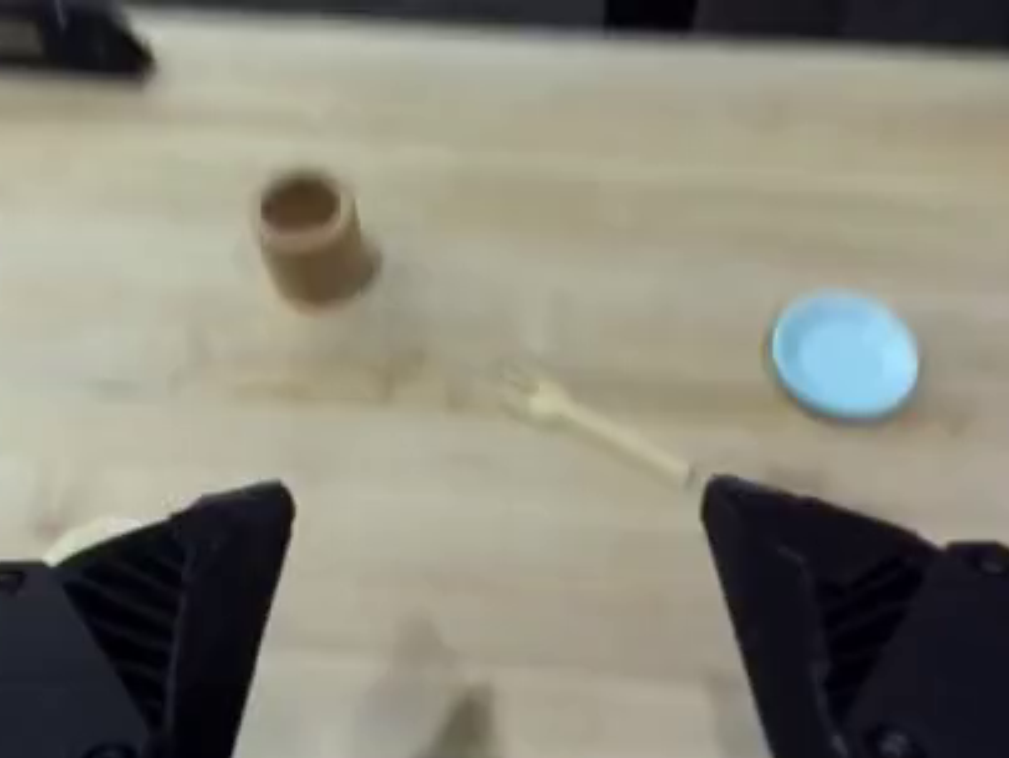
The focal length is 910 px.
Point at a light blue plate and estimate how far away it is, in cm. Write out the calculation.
Location: (846, 354)
Endpoints: (766, 355), (918, 355)
Size in the image = 918 - 766 = 152 px
Real size ≈ 8.5 cm
Distance from the camera = focal length × real size / size in the image = 910 × 8.5 / 152 = 50.9 cm
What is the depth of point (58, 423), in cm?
49.5
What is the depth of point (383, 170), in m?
0.584
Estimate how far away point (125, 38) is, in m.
0.609
